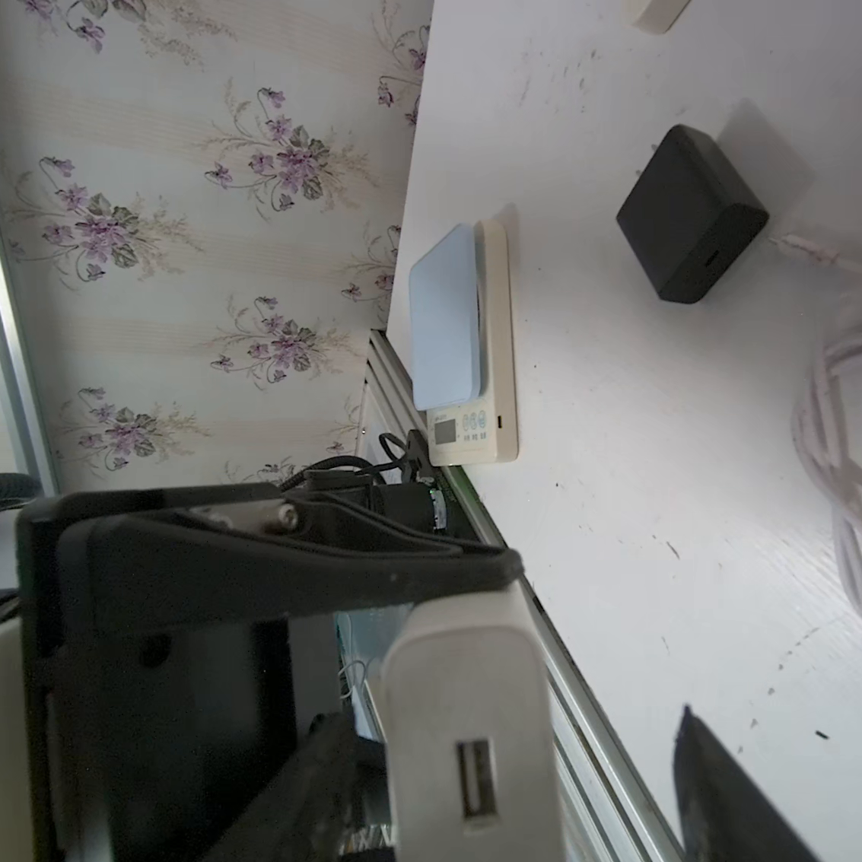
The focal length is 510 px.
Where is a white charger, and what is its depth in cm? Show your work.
Position in the image: (462, 671)
Edge pixels: (386, 772), (555, 746)
Apparent size = sqrt((555 - 386)^2 + (772 - 746)^2) = 171 px
Physical size ≈ 2.7 cm
Depth = focal length * physical size / apparent size = 510 * 2.7 / 171 = 8.1 cm
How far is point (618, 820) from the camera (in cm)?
30.4
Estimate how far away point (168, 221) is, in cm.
55.0
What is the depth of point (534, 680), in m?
0.081
